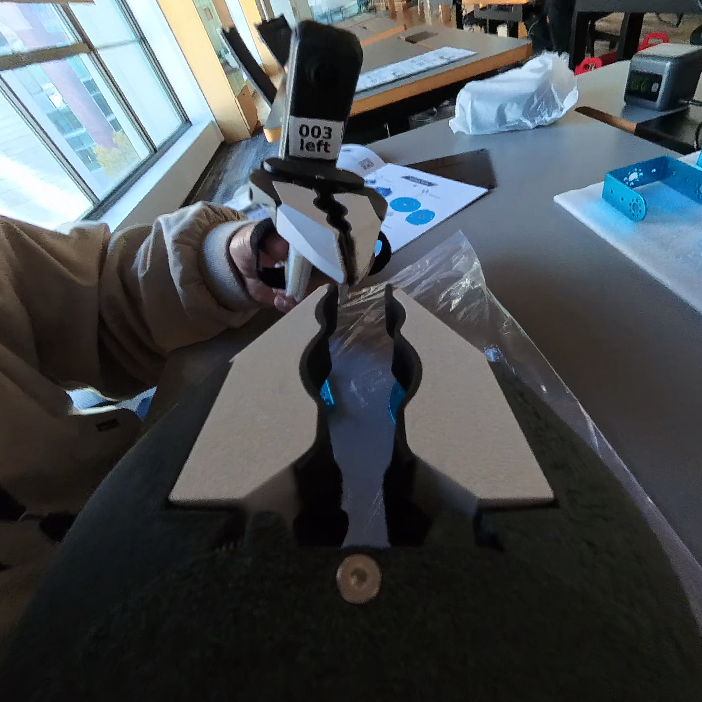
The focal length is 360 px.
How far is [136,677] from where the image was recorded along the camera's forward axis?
0.045 m

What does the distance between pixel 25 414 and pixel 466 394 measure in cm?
38.0

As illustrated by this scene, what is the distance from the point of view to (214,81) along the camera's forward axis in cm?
395.0

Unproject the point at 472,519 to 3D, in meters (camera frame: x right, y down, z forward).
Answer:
(0.021, 0.029, 0.064)

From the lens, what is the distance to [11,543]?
27.7cm

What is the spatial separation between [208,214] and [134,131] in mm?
3911

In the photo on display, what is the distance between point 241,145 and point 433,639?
5090 millimetres

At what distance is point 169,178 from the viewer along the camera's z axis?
9.951 ft

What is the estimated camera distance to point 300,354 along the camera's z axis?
0.098 metres

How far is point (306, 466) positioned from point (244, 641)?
28mm

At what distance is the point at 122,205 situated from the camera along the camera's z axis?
2599mm

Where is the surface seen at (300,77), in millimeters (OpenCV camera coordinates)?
(-32, -177, 223)

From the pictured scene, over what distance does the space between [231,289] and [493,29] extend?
12.365 feet

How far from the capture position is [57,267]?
0.351 m

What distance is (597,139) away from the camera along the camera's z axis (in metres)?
0.437

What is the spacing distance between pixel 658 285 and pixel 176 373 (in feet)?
1.370

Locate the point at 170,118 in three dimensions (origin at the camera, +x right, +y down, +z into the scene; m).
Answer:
(-1.974, -2.582, 3.913)

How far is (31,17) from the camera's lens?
237.3 cm
